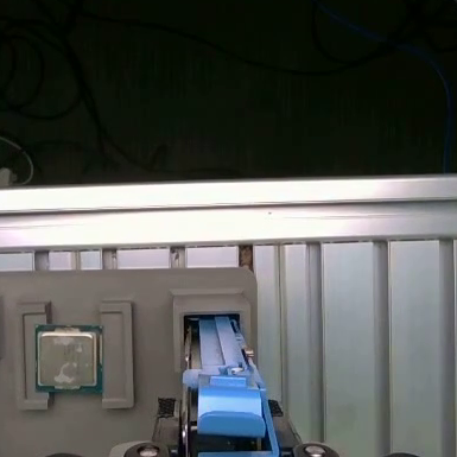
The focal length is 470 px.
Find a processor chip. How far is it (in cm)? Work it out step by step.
Pixel: (69, 365)
Edges: (68, 327), (68, 391)
Apparent size = 391 - 327 = 64 px
Actual size ≈ 3.6 cm
Distance = focal length * actual size / apparent size = 470 * 3.6 / 64 = 26.4 cm
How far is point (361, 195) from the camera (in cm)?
27.5
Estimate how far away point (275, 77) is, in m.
1.102
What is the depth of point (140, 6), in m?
1.090
